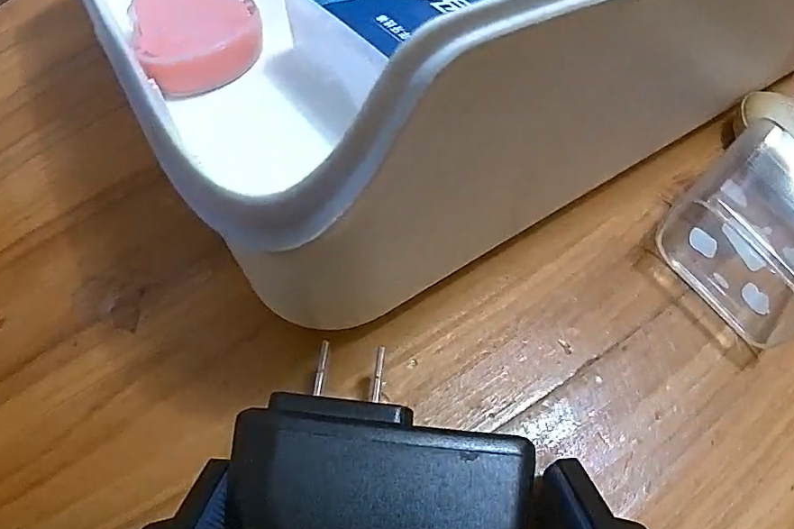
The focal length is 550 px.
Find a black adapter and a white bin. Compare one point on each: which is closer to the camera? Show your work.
Black adapter: at (343, 495), depth ≈ 10.0 cm
White bin: at (539, 92), depth ≈ 8.0 cm
Comparison: 8.0 < 10.0
Closer: white bin
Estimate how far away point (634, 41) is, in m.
0.082
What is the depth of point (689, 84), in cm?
11.9
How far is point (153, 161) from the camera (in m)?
0.157
